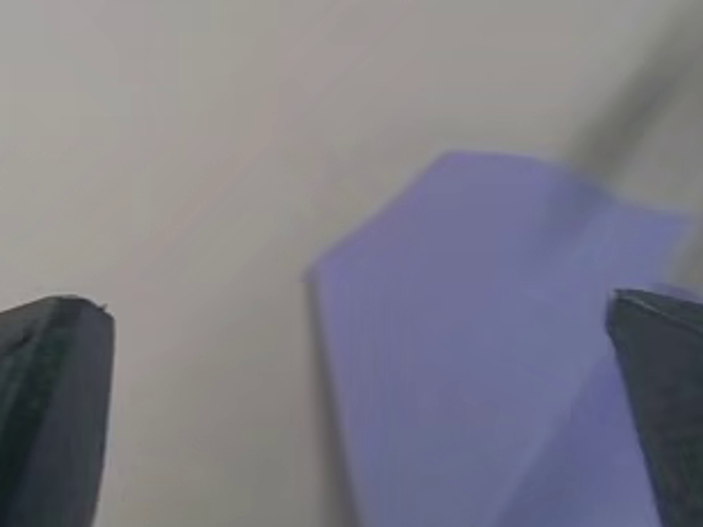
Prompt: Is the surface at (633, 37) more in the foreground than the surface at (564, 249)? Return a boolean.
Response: False

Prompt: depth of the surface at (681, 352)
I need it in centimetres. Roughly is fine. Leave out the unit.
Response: 9

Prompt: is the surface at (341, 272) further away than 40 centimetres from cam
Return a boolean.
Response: False

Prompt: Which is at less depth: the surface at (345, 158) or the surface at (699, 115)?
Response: surface at (345, 158)

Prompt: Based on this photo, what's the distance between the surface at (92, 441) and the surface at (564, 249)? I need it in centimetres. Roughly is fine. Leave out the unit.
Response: 20

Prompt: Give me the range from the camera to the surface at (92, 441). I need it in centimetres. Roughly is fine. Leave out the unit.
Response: 9

